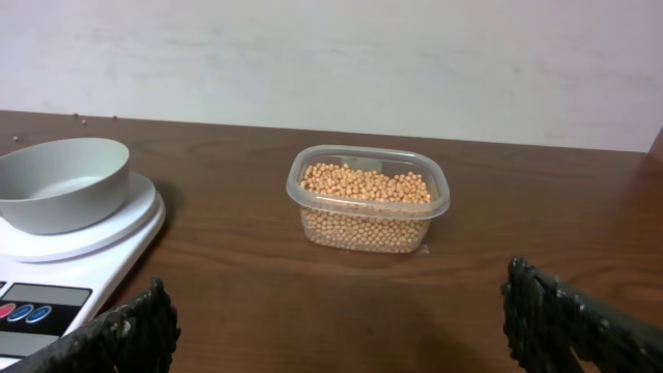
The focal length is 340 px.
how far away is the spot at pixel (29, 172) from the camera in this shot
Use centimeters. 33.4
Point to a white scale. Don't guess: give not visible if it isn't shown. (42, 295)
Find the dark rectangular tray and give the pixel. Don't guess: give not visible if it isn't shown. not visible
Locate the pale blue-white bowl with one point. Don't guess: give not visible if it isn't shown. (59, 181)
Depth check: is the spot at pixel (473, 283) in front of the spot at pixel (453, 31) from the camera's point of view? Yes
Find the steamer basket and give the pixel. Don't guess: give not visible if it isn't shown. not visible
